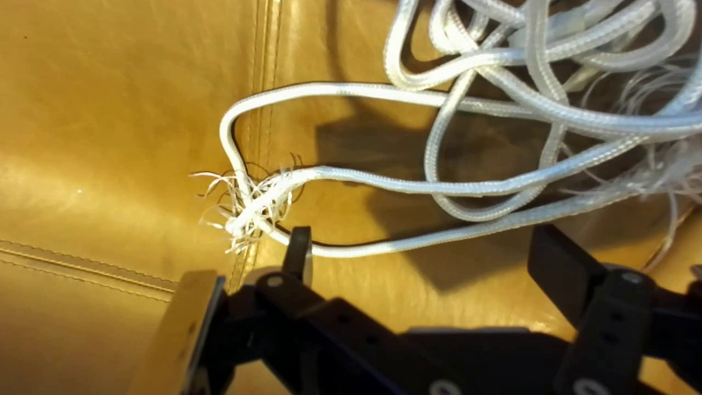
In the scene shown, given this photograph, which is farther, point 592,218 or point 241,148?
point 241,148

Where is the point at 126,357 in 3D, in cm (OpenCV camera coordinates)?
(-13.9, 10.0, 25.1)

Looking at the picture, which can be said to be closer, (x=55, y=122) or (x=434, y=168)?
(x=434, y=168)

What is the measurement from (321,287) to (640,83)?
19.2cm

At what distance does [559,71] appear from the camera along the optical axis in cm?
16.8

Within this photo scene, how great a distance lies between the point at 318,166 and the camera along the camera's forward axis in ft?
0.70

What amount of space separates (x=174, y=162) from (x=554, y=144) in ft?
0.66

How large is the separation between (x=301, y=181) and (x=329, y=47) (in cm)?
7.1

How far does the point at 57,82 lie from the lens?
0.755ft

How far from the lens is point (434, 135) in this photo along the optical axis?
18.8cm

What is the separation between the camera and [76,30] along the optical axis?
21.4 centimetres

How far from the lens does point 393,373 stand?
0.246 feet

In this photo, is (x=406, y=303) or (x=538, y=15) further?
(x=406, y=303)

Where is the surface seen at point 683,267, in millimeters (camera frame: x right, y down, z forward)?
(158, 33, 191)

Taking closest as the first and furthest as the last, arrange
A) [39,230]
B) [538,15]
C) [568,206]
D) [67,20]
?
[538,15]
[568,206]
[67,20]
[39,230]

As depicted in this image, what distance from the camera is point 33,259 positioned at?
26.2cm

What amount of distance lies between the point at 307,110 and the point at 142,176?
0.388ft

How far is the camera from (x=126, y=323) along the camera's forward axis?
261 mm

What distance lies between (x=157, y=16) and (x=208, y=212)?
11.1 centimetres

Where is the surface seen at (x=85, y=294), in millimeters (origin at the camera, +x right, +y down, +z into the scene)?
(-173, 63, 263)

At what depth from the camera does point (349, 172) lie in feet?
0.68

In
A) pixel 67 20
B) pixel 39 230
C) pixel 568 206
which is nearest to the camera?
pixel 568 206

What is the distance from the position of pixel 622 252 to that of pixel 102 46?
28.7 centimetres
